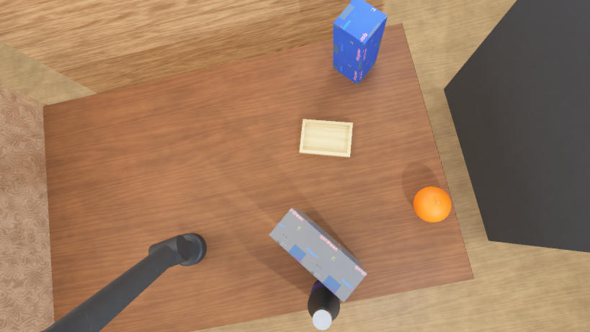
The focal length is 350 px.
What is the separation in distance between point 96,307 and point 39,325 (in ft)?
1.673

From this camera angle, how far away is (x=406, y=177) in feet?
2.602

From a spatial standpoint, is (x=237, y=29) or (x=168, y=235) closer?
(x=168, y=235)

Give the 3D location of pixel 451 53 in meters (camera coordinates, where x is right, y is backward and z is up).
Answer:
(0.683, -1.487, 0.490)

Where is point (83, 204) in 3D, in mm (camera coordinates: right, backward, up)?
(-527, -871, -95)

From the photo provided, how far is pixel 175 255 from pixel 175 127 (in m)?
0.341

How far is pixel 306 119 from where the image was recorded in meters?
0.829

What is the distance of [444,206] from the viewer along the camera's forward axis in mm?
709

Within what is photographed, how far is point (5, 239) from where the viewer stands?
75.1 cm

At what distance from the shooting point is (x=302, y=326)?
1.376 m

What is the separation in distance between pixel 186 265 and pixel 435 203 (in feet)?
1.834

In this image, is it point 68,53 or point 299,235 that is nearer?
point 299,235

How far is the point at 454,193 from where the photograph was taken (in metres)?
1.392

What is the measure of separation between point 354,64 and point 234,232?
47.3 centimetres

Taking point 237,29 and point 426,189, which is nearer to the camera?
point 426,189

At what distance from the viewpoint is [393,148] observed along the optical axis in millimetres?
807

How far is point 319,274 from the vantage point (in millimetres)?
579

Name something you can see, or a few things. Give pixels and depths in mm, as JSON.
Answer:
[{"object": "bottle", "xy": [323, 306], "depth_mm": 573}, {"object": "box", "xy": [319, 253], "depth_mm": 585}, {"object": "tray", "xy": [325, 137], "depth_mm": 826}]
